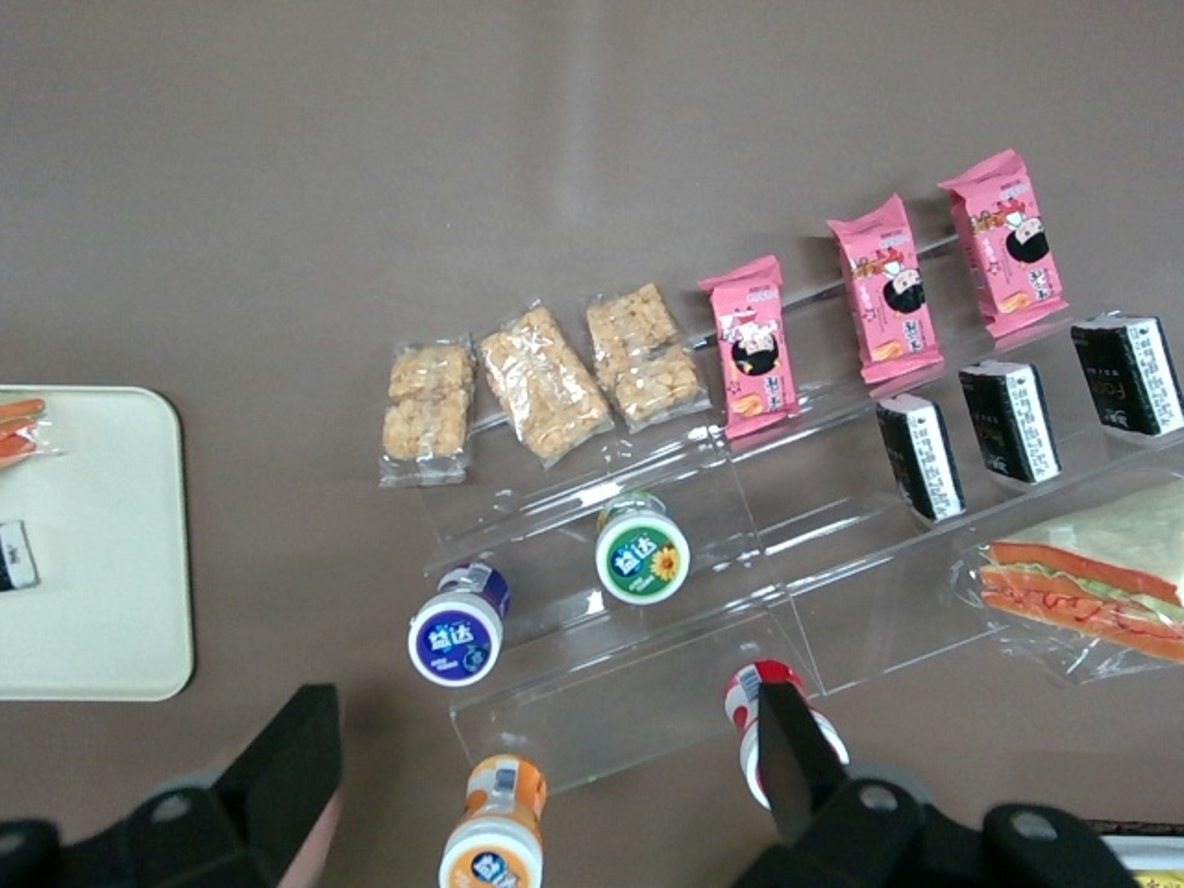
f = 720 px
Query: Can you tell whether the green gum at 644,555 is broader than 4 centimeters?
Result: yes
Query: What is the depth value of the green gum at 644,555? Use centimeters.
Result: 42.3 centimeters
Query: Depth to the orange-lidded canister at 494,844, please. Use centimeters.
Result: 37.7 centimeters
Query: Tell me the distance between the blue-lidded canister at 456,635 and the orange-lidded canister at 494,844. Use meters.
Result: 0.115 meters
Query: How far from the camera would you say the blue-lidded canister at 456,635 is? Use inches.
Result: 16.8 inches
